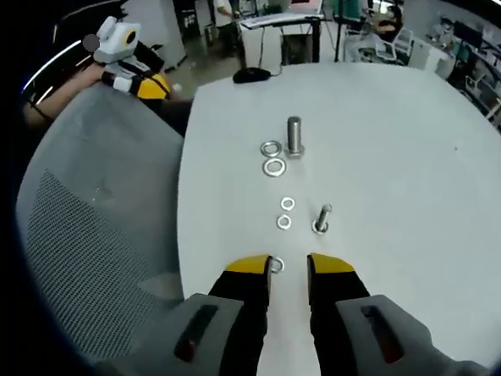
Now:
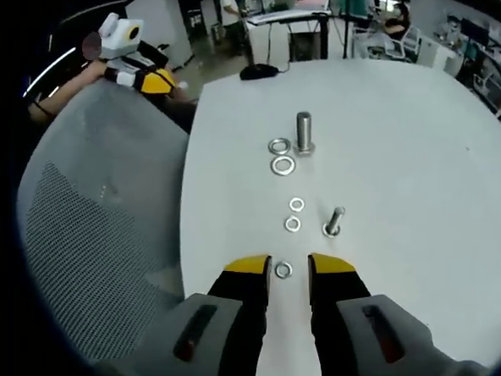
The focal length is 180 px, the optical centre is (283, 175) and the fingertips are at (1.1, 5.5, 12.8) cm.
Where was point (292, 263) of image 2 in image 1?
[284, 259]
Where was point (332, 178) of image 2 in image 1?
[321, 179]
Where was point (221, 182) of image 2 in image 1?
[215, 184]
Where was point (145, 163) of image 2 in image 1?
[143, 166]
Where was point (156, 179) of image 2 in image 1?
[153, 183]
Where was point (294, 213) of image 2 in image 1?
[286, 212]
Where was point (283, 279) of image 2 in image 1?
[276, 274]
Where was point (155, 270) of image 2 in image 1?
[154, 273]
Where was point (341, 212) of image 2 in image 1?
[328, 210]
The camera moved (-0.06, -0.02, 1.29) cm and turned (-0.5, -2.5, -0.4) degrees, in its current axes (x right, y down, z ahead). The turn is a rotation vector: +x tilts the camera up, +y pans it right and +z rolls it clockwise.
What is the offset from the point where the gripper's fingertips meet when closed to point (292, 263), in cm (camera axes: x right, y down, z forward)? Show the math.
Same point in image 1: (284, 259)
Lens distortion: small
Without the rotation = (284, 259) rotated by (0.5, 2.5, 0.4) degrees = (291, 257)
Disparity in y = 257 - 263 = -6 px, too small to triangulate
Depth by eye ≈ 18.0 cm
Right of the camera ≈ 1.1 cm
Down from the camera ≈ 9.6 cm
Offset = (right, down, depth) - fingertips = (1.1, 9.6, 18.0) - (1.1, 5.5, 12.8) = (0.0, 4.1, 5.2) cm
Between the fingers? no
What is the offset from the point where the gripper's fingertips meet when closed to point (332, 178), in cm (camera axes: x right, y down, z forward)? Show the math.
Same point in image 1: (321, 179)
Lens distortion: small
Without the rotation = (321, 179) rotated by (0.5, 2.5, 0.4) degrees = (329, 178)
Disparity in x = 329 - 332 = -3 px, too small to triangulate
Depth by eye ≈ 24.0 cm
Right of the camera ≈ 6.7 cm
Down from the camera ≈ 0.3 cm
Offset = (right, down, depth) - fingertips = (6.7, 0.3, 24.0) - (1.1, 5.5, 12.8) = (5.6, -5.2, 11.2) cm
Between the fingers? no
